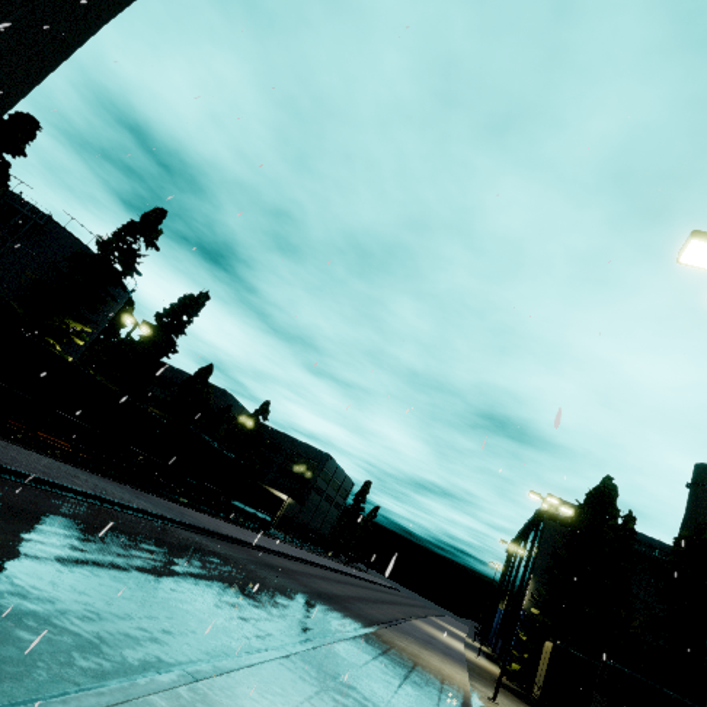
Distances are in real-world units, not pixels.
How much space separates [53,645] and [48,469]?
52.9ft

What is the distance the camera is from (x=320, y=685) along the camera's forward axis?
1124cm

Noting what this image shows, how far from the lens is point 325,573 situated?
159 ft

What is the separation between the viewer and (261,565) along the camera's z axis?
29.4 meters

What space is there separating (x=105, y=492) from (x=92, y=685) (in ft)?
60.0

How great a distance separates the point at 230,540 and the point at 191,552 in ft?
40.5

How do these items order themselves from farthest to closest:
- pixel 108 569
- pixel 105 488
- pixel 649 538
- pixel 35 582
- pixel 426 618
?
pixel 426 618 → pixel 649 538 → pixel 105 488 → pixel 108 569 → pixel 35 582

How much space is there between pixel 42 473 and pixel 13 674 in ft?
50.1

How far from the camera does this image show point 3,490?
49.6ft

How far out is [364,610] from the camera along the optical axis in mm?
34564

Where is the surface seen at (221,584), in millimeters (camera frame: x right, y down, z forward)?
(-4685, 8300, 18189)

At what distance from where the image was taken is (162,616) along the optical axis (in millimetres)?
11404

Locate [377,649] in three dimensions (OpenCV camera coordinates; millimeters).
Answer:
(1086, 11764, 19697)

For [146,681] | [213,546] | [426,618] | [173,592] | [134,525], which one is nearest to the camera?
[146,681]

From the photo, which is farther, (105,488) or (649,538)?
(649,538)

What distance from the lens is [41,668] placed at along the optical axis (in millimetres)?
6896

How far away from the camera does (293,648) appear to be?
516 inches

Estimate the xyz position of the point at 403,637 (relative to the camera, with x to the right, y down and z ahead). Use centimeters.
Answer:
(305, 1615, 2797)

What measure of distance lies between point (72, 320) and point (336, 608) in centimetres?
2776

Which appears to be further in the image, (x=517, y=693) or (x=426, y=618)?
(x=426, y=618)

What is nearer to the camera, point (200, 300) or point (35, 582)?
point (35, 582)

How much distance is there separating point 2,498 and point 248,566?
14386 millimetres

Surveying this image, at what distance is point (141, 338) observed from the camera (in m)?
44.4
